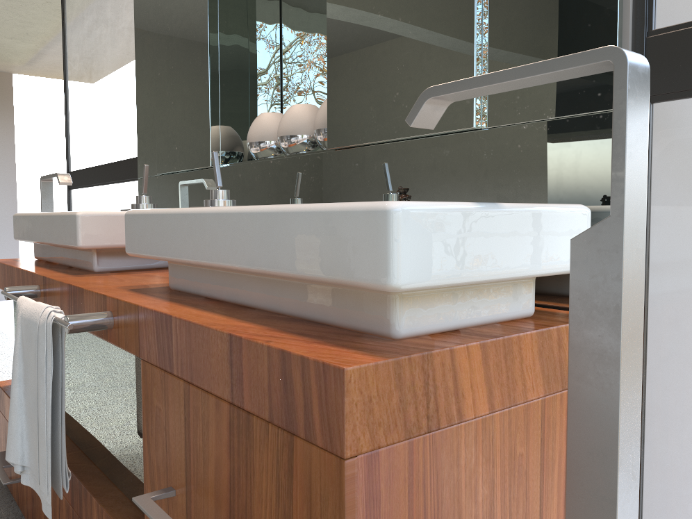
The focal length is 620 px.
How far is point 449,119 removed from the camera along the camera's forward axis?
1.02 m

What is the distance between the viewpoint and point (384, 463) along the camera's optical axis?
582 mm

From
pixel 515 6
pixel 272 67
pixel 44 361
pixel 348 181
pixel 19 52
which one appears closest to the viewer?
pixel 515 6

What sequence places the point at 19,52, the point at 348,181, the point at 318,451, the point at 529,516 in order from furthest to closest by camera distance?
the point at 19,52, the point at 348,181, the point at 529,516, the point at 318,451

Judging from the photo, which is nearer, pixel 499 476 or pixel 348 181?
pixel 499 476

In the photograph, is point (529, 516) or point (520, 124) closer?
point (529, 516)

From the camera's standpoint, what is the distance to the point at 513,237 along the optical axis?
0.69m

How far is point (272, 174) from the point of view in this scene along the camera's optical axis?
1500 mm

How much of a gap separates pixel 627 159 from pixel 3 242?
6897 millimetres

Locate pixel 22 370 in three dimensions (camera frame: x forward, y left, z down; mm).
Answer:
(1205, 631, 217)

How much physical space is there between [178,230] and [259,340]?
0.36 m

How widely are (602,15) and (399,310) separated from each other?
0.51 metres

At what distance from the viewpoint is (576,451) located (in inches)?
22.7

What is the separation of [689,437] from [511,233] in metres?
4.64

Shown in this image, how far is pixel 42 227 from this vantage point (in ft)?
5.48

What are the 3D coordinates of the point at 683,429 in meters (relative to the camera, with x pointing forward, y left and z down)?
(4.45, -2.44, 1.23)

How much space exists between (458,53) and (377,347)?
58 centimetres

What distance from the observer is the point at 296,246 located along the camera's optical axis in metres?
0.71

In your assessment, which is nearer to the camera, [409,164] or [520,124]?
[520,124]

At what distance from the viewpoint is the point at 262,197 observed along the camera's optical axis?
1541 mm

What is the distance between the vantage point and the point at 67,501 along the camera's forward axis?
1.34 metres

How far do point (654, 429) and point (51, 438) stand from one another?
4458 mm

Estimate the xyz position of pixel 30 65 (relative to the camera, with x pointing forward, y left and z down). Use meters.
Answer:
(5.96, 3.05, -1.88)
